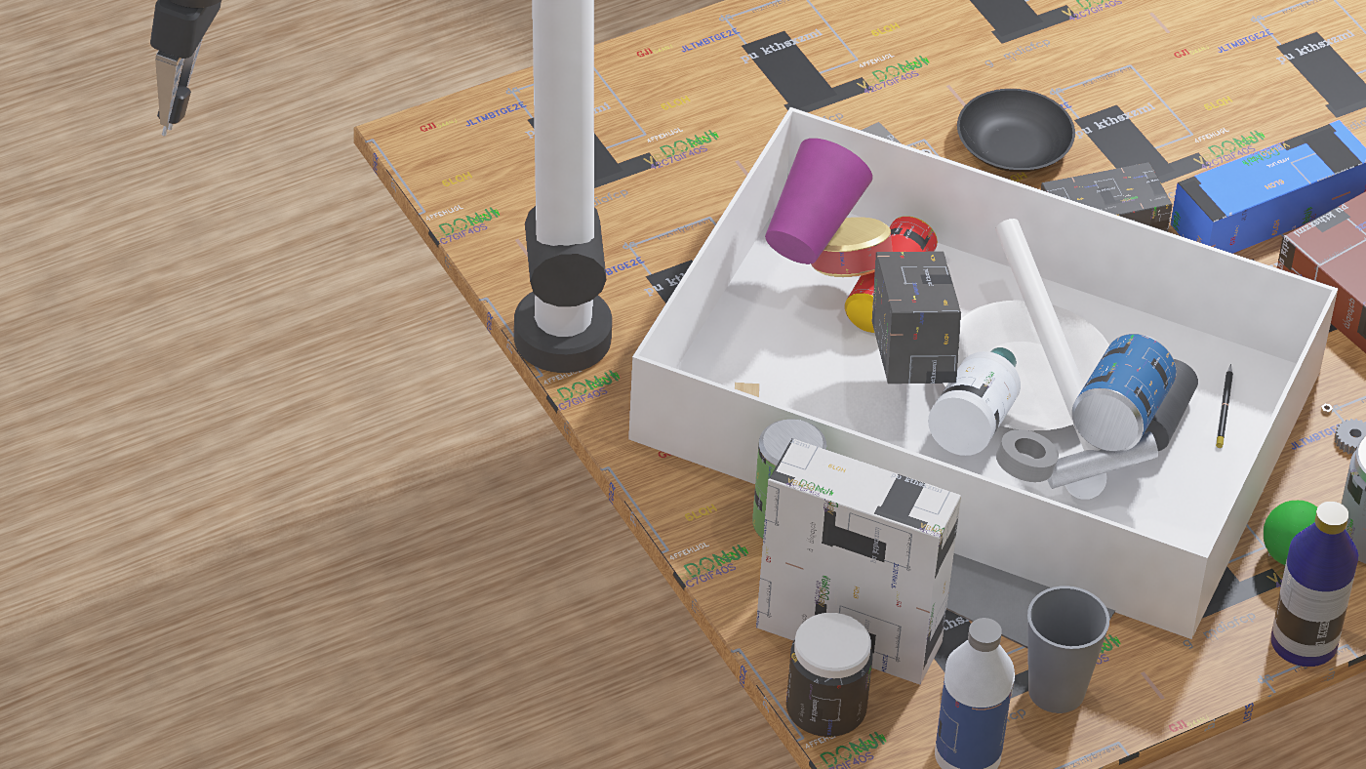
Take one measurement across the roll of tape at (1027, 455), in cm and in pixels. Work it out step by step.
Actual span ≈ 5.8 cm
Edge pixels: (999, 445), (1055, 466)
Span in pixels = √((1055 − 999)² + (466 − 445)²) = 60 px
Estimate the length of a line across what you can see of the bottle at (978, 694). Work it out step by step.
Actual span ≈ 6.2 cm
Edge pixels: (942, 690), (1009, 699)
Span in pixels = √((1009 − 942)² + (699 − 690)²) = 68 px
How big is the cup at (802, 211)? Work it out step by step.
Actual span ≈ 12.5 cm
Edge pixels: (777, 251), (845, 147)
Span in pixels = √((845 − 777)² + (251 − 147)²) = 124 px
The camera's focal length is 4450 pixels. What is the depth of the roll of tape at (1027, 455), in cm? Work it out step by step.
Distance = focal length × actual span / span in pixels = 4450 × 5.8 / 60 = 430.2 cm
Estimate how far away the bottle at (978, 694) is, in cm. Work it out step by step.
Distance = focal length × actual span / span in pixels = 4450 × 6.2 / 68 = 405.7 cm
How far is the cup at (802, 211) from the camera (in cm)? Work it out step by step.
Distance = focal length × actual span / span in pixels = 4450 × 12.5 / 124 = 448.6 cm
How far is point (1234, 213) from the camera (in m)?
4.636
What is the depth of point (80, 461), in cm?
547.9
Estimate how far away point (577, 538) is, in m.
5.427
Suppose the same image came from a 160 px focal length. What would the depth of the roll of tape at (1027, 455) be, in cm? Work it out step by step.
Distance = focal length × actual span / span in pixels = 160 × 5.8 / 60 = 15.5 cm
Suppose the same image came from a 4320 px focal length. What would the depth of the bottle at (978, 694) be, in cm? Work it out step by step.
Distance = focal length × actual span / span in pixels = 4320 × 6.2 / 68 = 393.9 cm
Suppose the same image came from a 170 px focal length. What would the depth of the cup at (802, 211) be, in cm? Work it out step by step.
Distance = focal length × actual span / span in pixels = 170 × 12.5 / 124 = 17.1 cm
